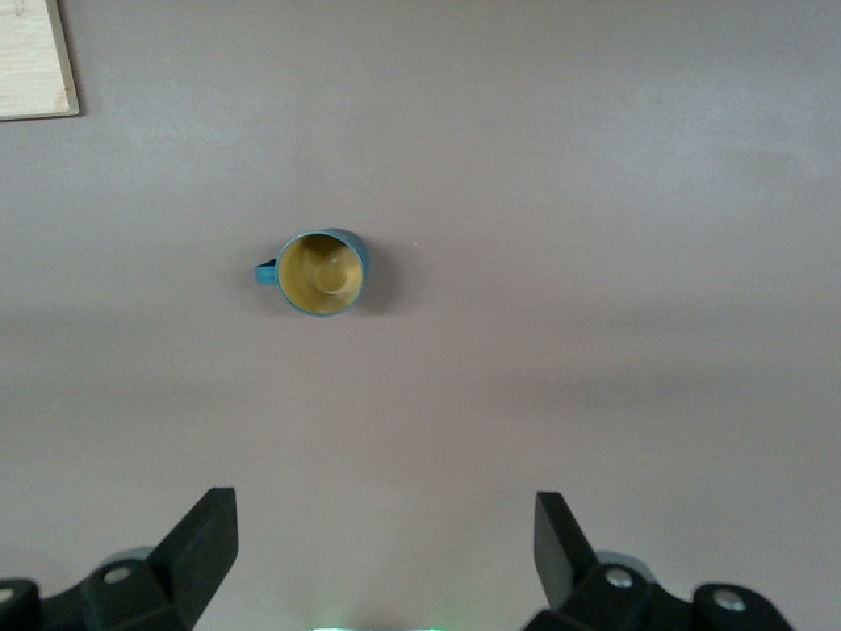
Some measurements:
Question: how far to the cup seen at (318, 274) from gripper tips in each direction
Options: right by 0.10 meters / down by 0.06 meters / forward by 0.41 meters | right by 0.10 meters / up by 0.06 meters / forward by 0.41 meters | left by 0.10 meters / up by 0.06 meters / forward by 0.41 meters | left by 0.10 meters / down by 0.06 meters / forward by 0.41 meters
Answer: left by 0.10 meters / up by 0.06 meters / forward by 0.41 meters

